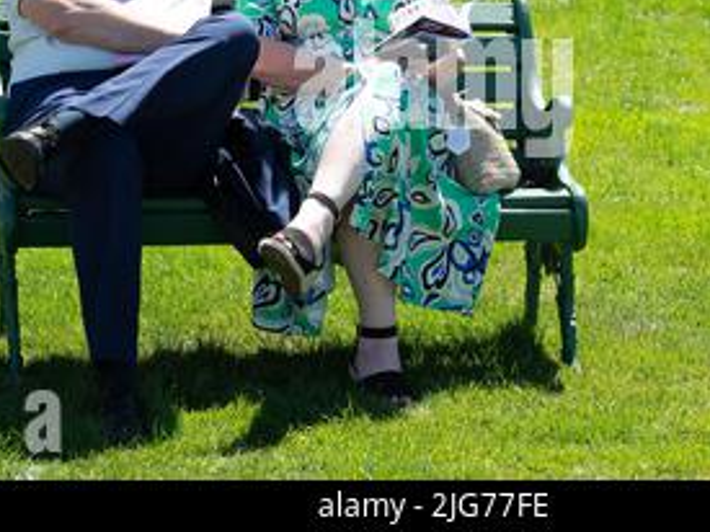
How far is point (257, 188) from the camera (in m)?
6.969
